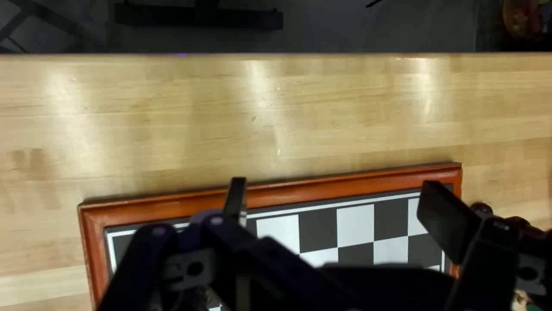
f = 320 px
how far is the spot at pixel [358, 200] from the spot at pixel [98, 206] in real life
Roughly 23.6 centimetres.

How far does the spot at pixel [365, 157] lie from the point of view of this shot?
Approximately 33.2 centimetres.

Need depth of the spot at pixel [98, 206] from the camera.
Around 26.4 centimetres.

